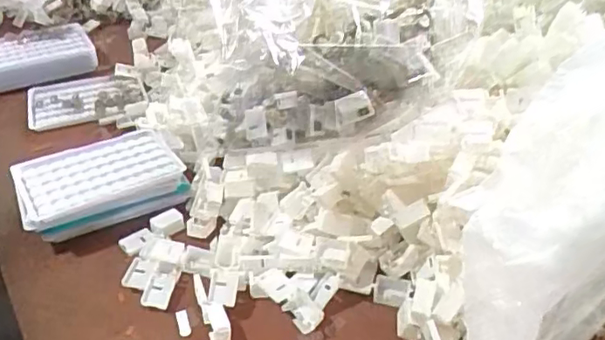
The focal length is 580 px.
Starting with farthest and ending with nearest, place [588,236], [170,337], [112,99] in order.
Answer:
[112,99] > [170,337] > [588,236]

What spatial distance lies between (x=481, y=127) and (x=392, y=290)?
0.450 ft

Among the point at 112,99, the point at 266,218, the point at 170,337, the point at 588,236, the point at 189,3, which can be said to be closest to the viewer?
the point at 588,236

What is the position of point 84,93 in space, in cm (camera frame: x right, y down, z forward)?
(-25.3, -8.9, 67.0)

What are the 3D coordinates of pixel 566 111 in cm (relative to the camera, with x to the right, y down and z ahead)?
(15.3, -3.4, 34.3)

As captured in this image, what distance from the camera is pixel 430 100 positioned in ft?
1.497

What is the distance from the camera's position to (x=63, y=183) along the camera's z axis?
1.602 feet

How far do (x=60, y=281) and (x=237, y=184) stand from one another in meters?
0.157

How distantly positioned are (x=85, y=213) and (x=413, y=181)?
0.266m

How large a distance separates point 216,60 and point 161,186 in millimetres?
217

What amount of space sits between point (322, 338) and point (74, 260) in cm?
21.3

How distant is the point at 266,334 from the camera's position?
0.396 meters

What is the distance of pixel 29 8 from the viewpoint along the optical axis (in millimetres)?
906

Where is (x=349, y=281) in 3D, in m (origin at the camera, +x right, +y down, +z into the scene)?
(0.034, 0.082, 0.425)

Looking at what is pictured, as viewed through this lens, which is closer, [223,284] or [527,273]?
[527,273]

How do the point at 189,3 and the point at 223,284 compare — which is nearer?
the point at 223,284

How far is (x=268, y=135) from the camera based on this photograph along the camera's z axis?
19.30 inches

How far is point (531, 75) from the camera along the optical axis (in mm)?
478

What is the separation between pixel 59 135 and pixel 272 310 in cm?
35.5

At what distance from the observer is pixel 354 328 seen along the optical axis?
1.344ft

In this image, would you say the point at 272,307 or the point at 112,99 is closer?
the point at 272,307

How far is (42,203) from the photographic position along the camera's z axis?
0.463m

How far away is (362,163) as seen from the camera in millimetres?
437
